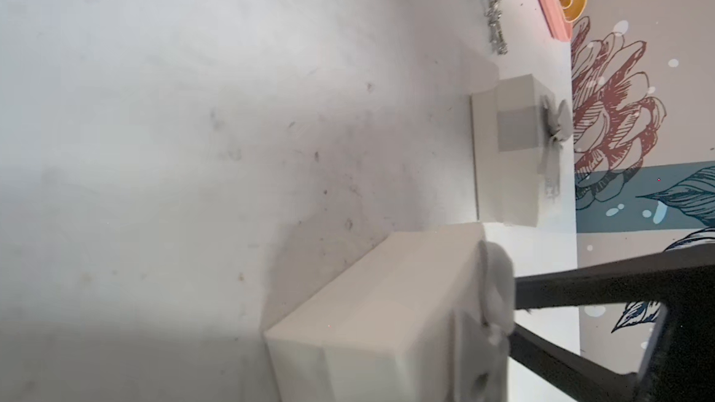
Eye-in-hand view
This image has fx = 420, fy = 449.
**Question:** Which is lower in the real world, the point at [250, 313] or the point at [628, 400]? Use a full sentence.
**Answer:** The one that's lower is the point at [250, 313].

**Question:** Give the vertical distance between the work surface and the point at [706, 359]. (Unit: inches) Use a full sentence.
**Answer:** Relative to the work surface, the height of the point at [706, 359] is 3.6 in.

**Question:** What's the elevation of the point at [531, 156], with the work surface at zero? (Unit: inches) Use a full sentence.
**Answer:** The point at [531, 156] is 1.2 in above the work surface.

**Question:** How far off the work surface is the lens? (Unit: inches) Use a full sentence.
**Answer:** The lens's height over the work surface is 3.0 in.

